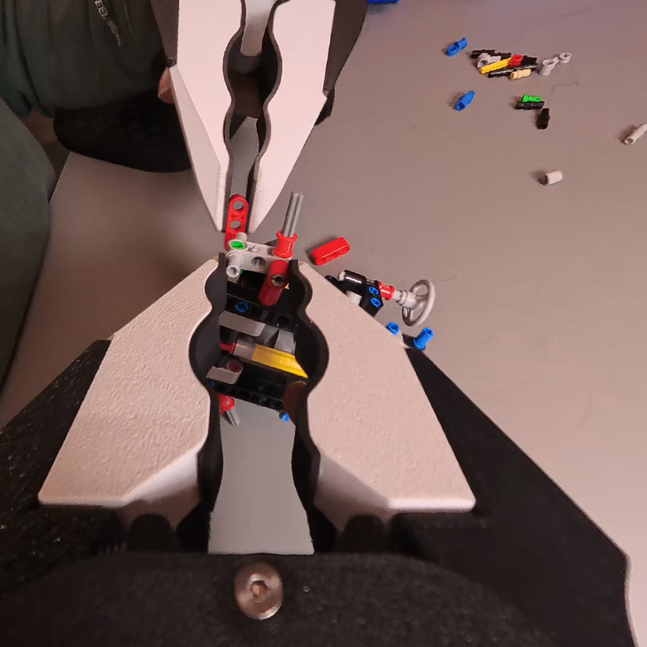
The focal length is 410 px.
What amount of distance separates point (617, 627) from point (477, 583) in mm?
16

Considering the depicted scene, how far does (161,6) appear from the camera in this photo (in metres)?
0.144

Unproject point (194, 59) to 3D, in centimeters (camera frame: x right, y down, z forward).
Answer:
(-5.1, -10.3, 14.9)

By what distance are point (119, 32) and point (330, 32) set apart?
21.7 cm

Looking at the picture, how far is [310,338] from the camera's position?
103 millimetres

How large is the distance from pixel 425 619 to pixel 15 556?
5.3 centimetres

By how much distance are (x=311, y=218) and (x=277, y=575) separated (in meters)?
0.248

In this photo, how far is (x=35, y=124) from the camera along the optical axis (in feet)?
1.183

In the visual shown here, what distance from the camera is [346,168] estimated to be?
29.5 cm

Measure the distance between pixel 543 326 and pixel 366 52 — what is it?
0.278 m

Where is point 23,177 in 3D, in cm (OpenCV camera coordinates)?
(-22.5, -10.9, 27.1)

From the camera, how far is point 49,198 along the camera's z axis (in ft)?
1.012

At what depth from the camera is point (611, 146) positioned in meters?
0.284

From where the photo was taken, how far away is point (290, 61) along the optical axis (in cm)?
16.1

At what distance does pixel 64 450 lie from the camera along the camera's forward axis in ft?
0.214

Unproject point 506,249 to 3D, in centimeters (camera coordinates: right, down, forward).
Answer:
(10.1, -4.4, 25.5)

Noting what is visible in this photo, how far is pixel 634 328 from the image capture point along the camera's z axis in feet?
0.751

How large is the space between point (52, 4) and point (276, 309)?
0.331 metres
